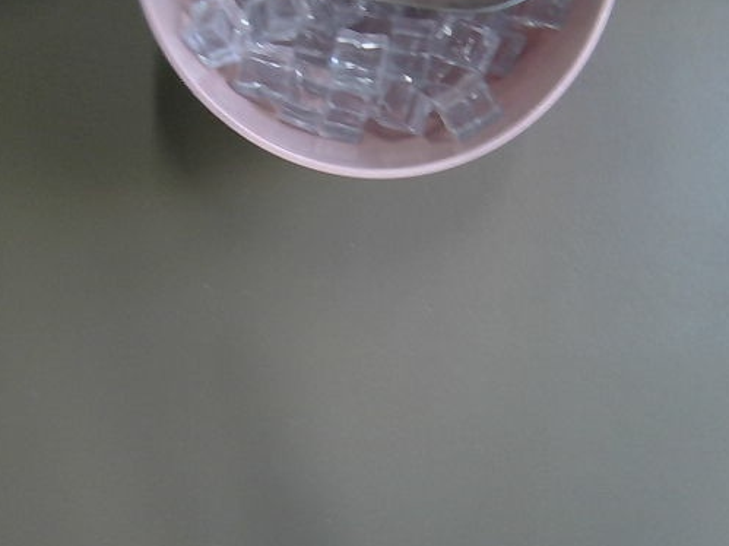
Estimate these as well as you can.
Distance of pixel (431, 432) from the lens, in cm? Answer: 40.1
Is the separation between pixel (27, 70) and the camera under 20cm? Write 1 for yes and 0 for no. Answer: 0
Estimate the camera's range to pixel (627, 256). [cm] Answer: 39.6
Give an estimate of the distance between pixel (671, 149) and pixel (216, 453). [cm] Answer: 31.6
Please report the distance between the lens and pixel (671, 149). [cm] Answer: 38.9
